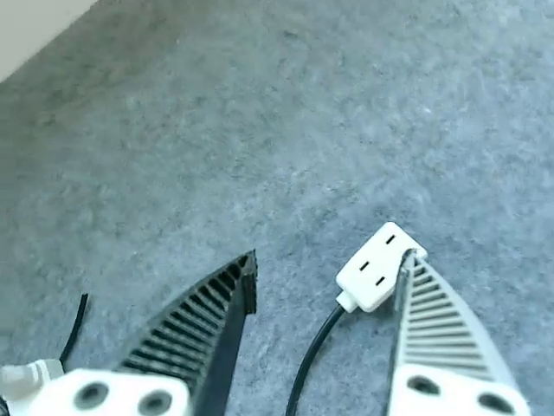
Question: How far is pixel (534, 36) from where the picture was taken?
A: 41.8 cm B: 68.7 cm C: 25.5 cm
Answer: C

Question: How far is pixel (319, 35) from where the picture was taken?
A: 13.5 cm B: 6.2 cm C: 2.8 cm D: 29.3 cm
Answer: D

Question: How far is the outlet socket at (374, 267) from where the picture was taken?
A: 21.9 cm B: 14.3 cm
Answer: A

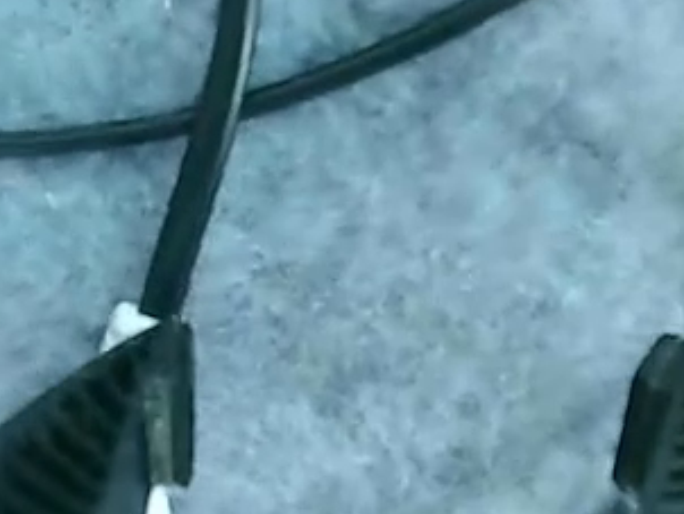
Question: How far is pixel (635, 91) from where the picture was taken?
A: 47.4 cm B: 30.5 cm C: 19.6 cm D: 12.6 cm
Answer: D

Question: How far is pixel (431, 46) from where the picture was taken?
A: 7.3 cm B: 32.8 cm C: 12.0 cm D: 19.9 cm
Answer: C

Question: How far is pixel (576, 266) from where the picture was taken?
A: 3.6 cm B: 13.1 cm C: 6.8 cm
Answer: B

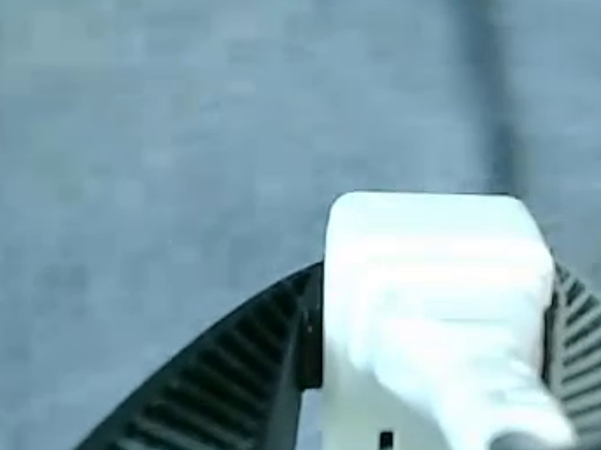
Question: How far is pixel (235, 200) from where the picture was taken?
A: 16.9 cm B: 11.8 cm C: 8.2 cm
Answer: A

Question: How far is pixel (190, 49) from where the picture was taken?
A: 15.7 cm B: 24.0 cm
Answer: A

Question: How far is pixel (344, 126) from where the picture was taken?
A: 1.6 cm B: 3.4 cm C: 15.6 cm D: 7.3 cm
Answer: C

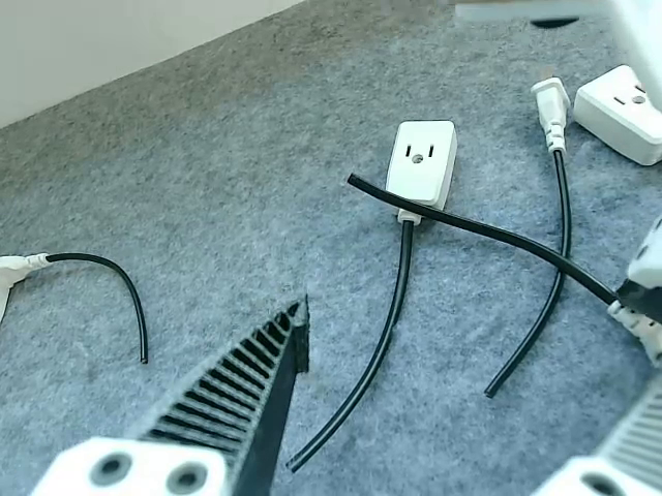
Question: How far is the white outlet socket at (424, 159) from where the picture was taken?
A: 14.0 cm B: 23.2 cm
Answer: B

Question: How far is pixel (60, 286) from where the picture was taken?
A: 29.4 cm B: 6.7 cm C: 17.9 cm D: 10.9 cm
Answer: A

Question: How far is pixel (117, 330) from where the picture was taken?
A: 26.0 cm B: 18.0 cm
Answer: A

